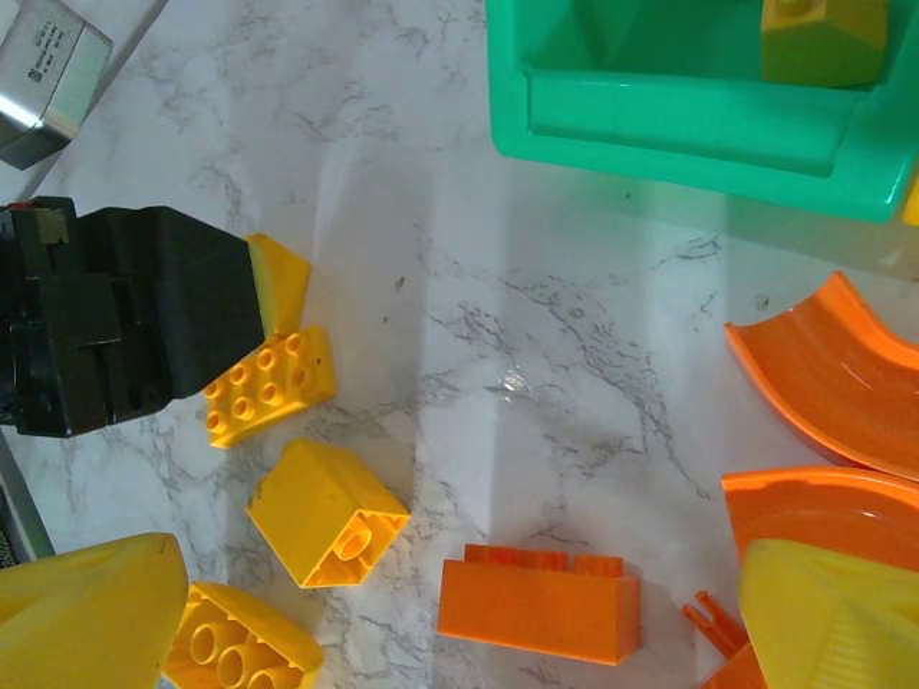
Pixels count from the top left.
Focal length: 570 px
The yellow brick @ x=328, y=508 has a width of 49 millimeters.
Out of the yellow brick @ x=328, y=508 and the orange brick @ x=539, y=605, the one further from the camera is the yellow brick.
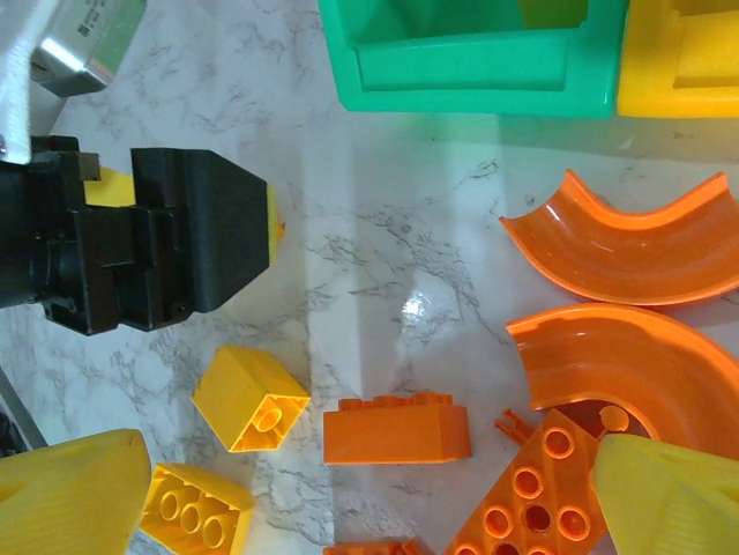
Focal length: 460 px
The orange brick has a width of 24 millimeters.
